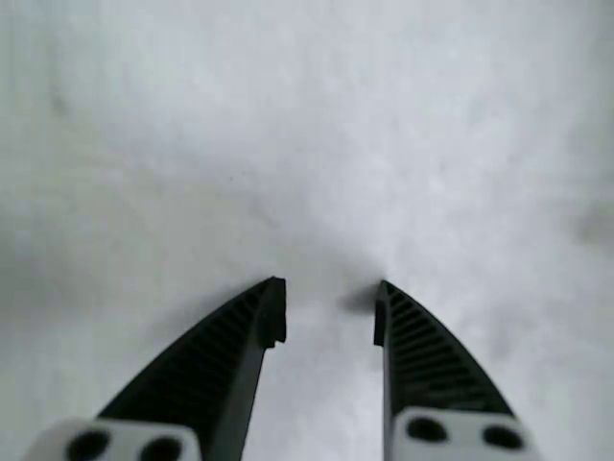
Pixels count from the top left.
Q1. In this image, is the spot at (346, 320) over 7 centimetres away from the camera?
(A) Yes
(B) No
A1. (A) Yes

